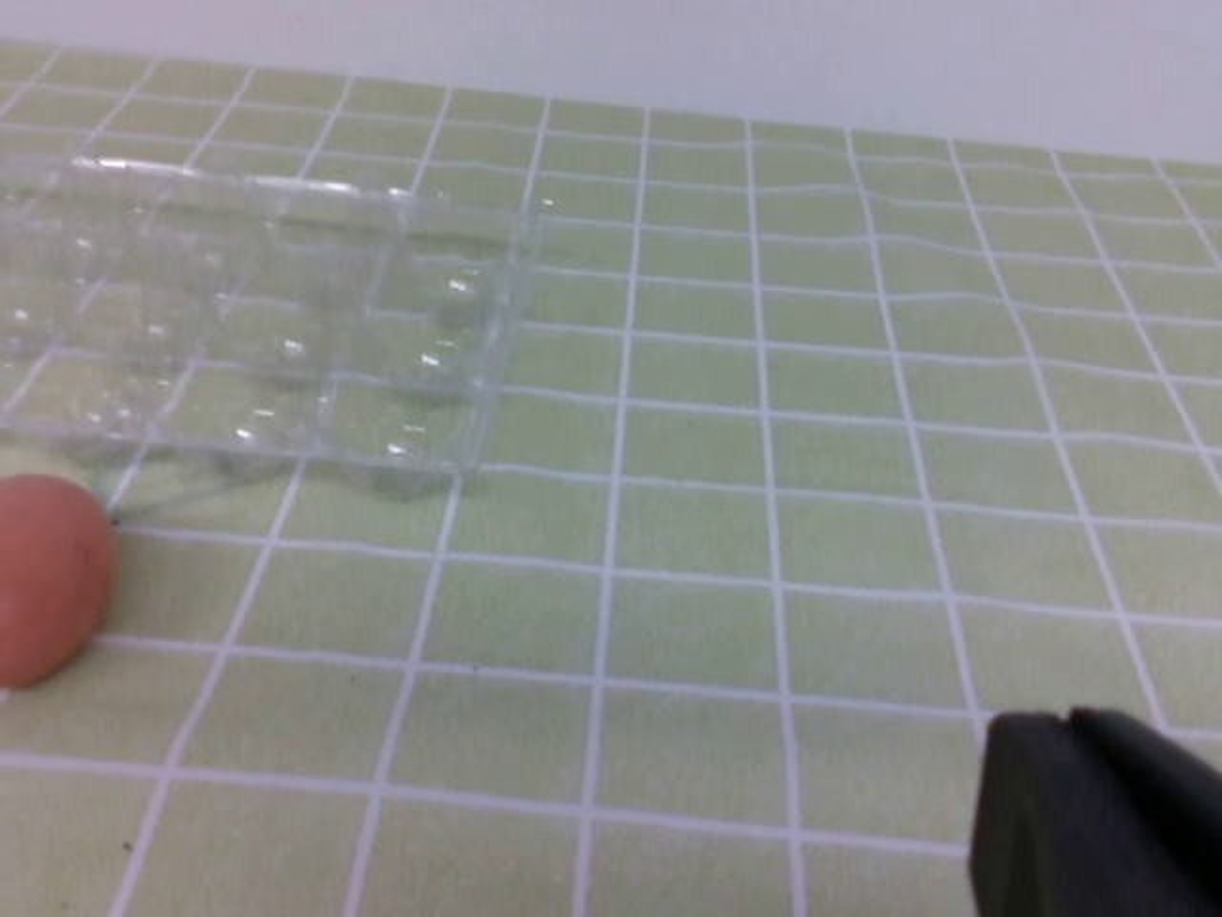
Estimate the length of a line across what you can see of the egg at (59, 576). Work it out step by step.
Physical size ≈ 4.7 cm
Edges: (59, 478), (59, 667)
Apparent size = 667 - 478 = 189 px
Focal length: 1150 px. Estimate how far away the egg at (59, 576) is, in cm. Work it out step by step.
Distance = focal length * physical size / apparent size = 1150 * 4.7 / 189 = 28.6 cm
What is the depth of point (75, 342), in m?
0.39
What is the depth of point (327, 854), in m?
0.26
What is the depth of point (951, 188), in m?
0.53
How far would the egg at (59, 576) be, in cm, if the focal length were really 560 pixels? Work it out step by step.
Distance = focal length * physical size / apparent size = 560 * 4.7 / 189 = 13.9 cm
